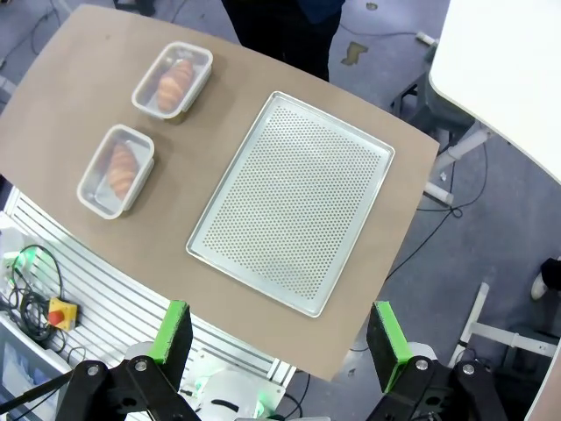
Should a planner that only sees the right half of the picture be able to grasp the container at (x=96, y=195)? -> no
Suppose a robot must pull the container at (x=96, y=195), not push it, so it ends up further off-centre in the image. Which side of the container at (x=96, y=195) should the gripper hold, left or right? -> left
